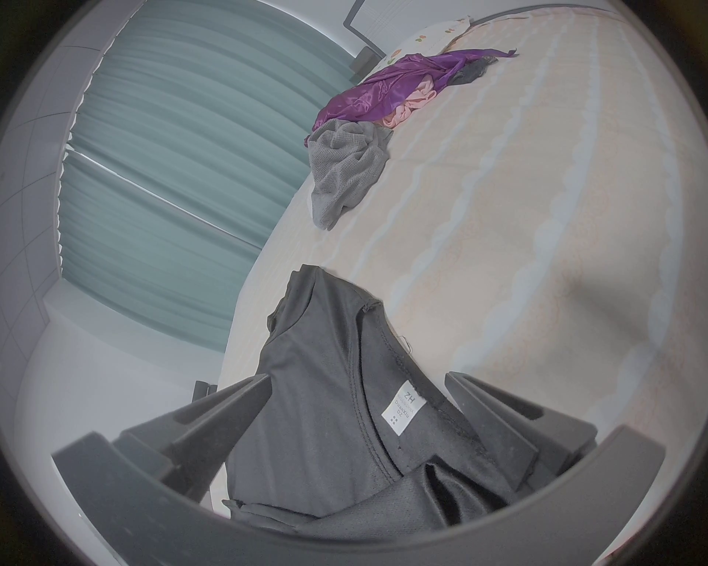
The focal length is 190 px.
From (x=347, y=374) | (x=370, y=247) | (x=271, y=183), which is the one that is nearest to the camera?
(x=347, y=374)

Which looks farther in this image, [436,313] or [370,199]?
[370,199]

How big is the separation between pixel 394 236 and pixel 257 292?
0.648 m

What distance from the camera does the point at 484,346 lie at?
94 millimetres

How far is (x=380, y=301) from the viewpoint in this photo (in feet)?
0.548

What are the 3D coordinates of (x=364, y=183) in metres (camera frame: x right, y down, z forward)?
(0.016, -0.152, 0.271)

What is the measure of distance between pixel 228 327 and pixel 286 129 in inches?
84.63

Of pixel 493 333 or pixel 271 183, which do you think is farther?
pixel 271 183

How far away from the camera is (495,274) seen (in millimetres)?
104

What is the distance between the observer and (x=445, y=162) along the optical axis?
17.2cm

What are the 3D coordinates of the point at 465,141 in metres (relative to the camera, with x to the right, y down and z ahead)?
(0.121, -0.153, 0.159)

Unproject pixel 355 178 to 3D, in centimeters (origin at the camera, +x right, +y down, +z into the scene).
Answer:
(0.3, -15.5, 26.1)

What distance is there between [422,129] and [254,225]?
5.107 feet

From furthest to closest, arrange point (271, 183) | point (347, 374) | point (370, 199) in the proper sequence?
point (271, 183), point (370, 199), point (347, 374)

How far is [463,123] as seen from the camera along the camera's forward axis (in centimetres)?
17.1

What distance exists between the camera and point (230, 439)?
52 mm

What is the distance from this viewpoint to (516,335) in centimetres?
8.3

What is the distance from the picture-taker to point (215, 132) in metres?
0.963

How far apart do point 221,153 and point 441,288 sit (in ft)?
5.594

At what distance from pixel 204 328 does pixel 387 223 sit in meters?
2.611

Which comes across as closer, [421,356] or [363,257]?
[421,356]

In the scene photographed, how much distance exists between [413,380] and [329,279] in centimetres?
15.3

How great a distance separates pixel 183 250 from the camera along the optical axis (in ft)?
4.516
